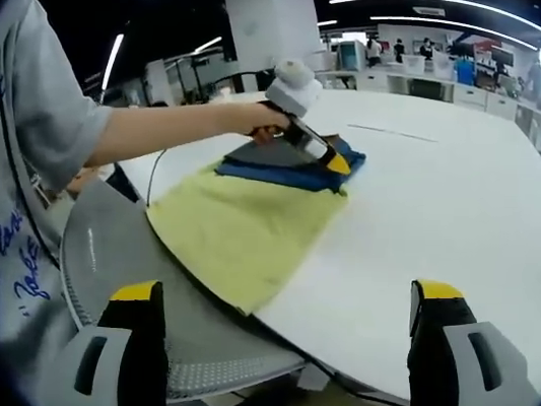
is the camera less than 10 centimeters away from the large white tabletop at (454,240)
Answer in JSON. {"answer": false}
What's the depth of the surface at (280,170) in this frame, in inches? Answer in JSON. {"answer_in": 17.6}
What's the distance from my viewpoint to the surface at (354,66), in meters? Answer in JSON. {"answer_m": 1.998}
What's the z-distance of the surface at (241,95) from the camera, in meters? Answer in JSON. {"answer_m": 1.558}
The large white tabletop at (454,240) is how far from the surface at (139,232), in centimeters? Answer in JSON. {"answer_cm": 54.7}
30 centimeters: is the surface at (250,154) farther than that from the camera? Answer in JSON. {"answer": true}
